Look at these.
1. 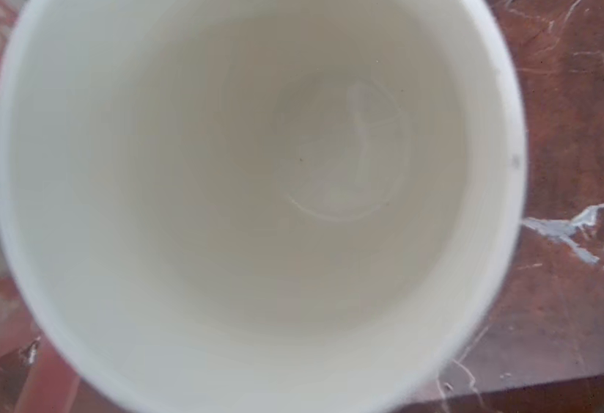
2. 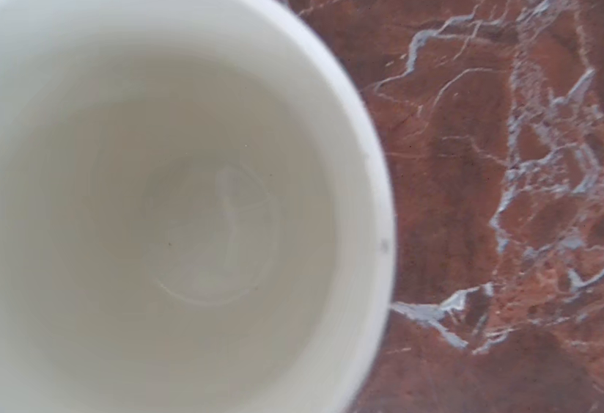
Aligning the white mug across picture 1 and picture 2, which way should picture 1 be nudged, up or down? down
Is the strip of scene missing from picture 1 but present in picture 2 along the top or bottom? top
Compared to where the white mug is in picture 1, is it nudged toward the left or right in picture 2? left
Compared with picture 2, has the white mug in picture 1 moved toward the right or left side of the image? right
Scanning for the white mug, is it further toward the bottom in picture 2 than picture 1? yes
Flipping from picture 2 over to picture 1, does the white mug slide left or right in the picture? right
